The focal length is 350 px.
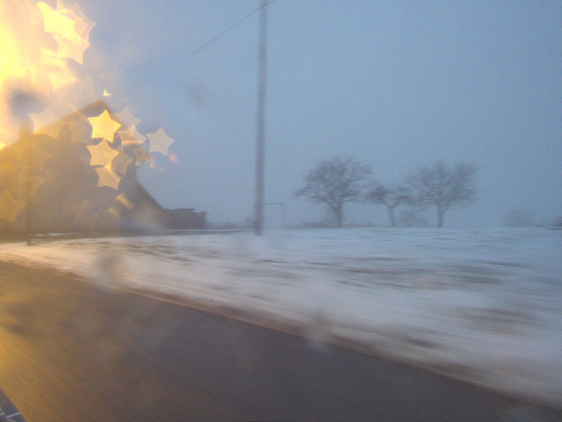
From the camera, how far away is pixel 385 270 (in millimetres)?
7321

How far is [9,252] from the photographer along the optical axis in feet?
47.7

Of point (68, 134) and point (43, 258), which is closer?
point (43, 258)

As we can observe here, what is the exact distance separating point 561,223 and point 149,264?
4457cm

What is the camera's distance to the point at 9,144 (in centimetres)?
216

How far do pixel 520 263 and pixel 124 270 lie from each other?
32.9 feet

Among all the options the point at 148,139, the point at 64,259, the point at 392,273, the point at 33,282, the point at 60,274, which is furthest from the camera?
the point at 64,259

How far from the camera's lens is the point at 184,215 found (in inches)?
1550

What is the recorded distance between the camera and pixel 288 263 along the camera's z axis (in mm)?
8522

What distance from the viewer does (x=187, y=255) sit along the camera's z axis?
33.1 ft

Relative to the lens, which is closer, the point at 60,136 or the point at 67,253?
the point at 67,253

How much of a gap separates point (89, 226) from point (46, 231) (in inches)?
127

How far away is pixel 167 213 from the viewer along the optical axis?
141ft

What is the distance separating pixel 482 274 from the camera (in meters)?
6.97

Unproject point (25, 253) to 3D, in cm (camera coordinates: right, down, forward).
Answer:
(-1032, 167, 1361)

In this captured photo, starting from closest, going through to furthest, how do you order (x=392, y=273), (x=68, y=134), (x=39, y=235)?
(x=392, y=273) < (x=39, y=235) < (x=68, y=134)

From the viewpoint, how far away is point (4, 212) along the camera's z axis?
23083 millimetres

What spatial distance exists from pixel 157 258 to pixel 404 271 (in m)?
6.73

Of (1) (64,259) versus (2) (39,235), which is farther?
(2) (39,235)

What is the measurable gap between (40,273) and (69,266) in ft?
2.53

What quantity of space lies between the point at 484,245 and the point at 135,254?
12652 mm

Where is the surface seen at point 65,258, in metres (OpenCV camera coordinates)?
(-7.33, 1.56, 11.55)

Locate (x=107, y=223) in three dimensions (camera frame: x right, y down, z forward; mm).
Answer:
(-14850, 1007, 29259)
